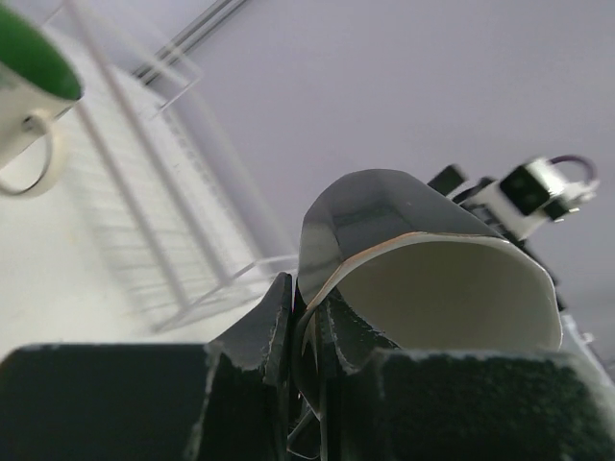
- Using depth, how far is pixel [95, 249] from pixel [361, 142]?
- approx. 20.9 inches
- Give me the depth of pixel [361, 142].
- approx. 29.8 inches
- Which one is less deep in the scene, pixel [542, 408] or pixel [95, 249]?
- pixel [542, 408]
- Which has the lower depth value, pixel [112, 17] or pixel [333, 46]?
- pixel [112, 17]
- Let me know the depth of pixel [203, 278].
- approx. 21.7 inches
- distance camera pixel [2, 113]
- approx. 11.0 inches
